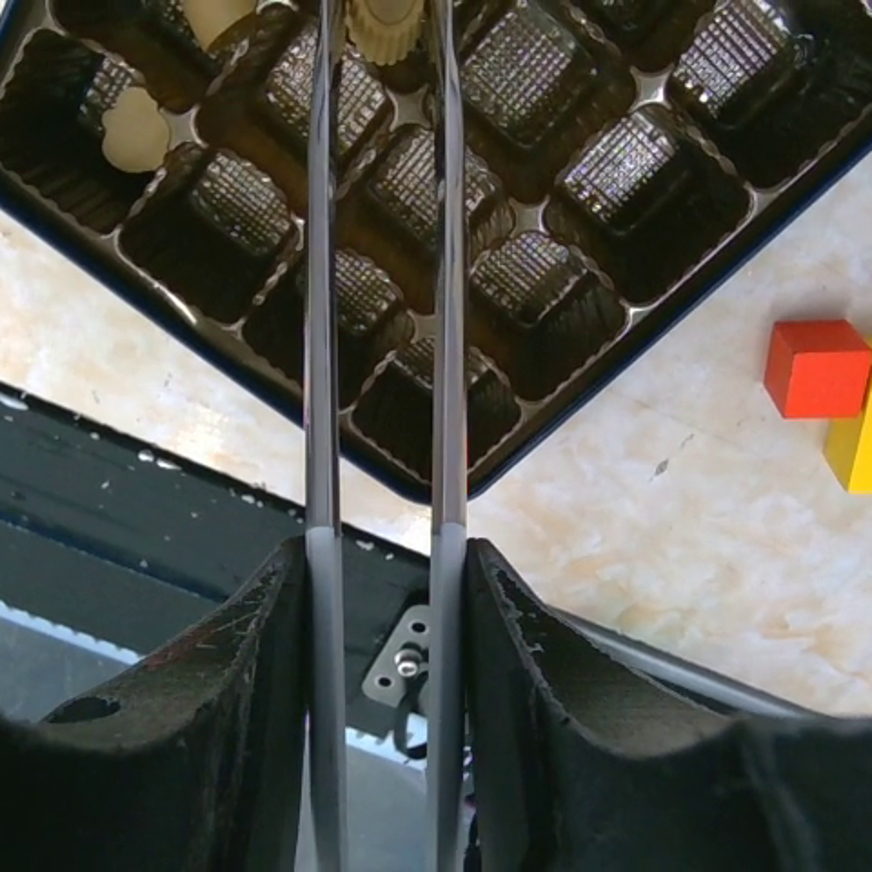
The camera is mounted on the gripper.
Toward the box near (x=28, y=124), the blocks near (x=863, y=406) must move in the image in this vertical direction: up.
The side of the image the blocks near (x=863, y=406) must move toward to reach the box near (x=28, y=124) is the left.
